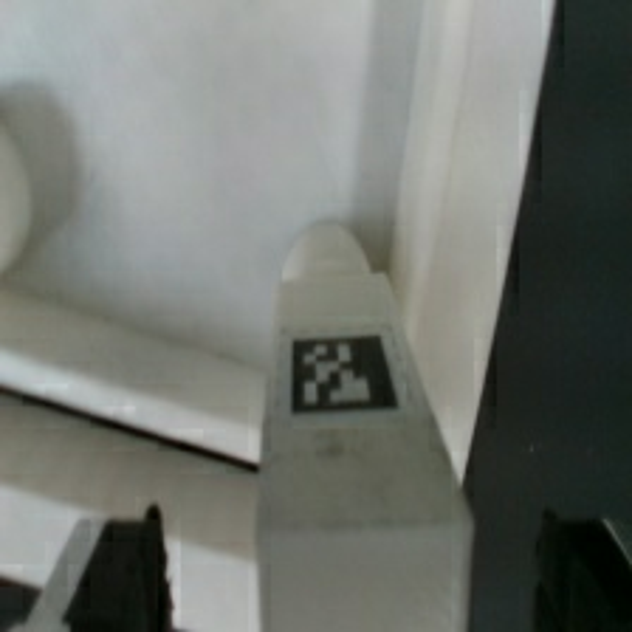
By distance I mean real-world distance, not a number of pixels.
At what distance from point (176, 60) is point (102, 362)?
58 millimetres

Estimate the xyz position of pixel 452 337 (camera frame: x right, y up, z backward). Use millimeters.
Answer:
(39, -4, -133)

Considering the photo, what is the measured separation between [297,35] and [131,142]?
0.056 meters

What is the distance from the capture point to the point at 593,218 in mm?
156

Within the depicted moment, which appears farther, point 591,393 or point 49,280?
point 591,393

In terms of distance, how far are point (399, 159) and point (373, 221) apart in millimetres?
14

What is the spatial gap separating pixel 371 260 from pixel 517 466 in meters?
0.077

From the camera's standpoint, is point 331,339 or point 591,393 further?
point 591,393

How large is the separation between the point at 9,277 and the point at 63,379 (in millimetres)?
36

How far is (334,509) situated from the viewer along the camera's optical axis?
68 mm

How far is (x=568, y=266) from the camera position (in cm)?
15.9

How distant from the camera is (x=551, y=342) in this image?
0.165 meters

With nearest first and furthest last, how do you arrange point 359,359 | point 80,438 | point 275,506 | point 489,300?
1. point 275,506
2. point 359,359
3. point 489,300
4. point 80,438

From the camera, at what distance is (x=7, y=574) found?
13.6 cm

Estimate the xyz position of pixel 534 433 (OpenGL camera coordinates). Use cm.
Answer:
(8.2, -2.6, -17.2)

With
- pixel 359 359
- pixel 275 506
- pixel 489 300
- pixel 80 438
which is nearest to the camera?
pixel 275 506

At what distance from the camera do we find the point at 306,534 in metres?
0.065

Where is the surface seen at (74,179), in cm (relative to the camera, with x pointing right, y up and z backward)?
(-7.9, 2.4, -14.4)

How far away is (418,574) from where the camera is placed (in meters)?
0.068

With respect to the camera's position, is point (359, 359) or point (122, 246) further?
point (122, 246)

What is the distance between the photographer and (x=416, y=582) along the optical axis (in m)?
0.068

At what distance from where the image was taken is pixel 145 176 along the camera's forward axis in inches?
5.69

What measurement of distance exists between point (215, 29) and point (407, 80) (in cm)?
6.1
